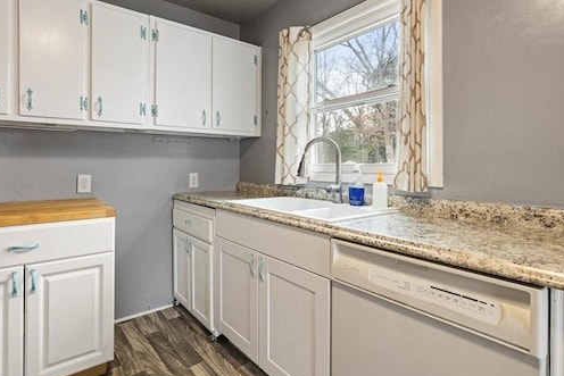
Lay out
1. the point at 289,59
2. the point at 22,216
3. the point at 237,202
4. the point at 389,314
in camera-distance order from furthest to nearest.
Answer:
the point at 289,59 > the point at 237,202 > the point at 22,216 > the point at 389,314

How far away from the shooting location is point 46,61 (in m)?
1.58

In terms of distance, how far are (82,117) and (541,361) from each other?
2.11 m

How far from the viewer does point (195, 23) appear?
8.17ft

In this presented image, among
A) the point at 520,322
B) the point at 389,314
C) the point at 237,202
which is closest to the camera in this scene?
the point at 520,322

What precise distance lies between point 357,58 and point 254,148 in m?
1.07

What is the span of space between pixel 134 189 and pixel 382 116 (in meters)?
1.73

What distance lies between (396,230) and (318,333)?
52 centimetres

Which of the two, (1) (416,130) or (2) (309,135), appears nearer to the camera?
(1) (416,130)

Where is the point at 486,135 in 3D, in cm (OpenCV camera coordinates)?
(83, -22, 136)

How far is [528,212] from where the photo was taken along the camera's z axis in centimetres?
125

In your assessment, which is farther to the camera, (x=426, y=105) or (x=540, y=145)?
(x=426, y=105)

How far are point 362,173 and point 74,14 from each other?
6.08ft

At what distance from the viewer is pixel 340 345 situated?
1246mm

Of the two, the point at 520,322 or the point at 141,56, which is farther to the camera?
the point at 141,56

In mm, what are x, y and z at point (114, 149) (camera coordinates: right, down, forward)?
(-1169, -270, 2132)

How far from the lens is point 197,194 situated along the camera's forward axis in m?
2.34

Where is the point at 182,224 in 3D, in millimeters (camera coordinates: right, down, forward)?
(-724, 260, 2284)

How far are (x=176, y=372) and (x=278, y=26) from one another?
2364 millimetres

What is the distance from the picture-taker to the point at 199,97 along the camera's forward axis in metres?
2.19

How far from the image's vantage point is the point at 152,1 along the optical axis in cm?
227

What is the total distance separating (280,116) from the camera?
2225 millimetres

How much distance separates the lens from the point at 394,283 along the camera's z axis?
104cm
